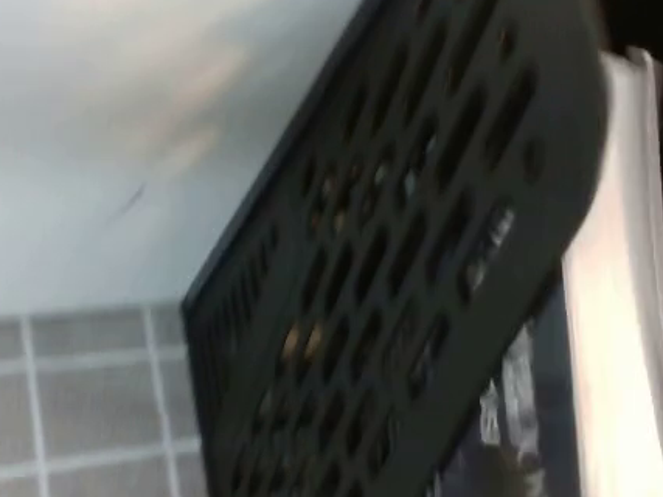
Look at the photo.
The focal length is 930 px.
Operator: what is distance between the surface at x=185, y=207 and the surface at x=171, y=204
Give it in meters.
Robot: Around 0.007 m.
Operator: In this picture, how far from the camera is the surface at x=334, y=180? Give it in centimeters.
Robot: Around 28.5 cm.
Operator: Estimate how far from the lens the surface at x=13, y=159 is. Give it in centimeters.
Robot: Around 29.3 cm.
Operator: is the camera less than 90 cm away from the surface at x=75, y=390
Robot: Yes.
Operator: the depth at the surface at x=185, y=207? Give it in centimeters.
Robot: Around 35.1 cm.
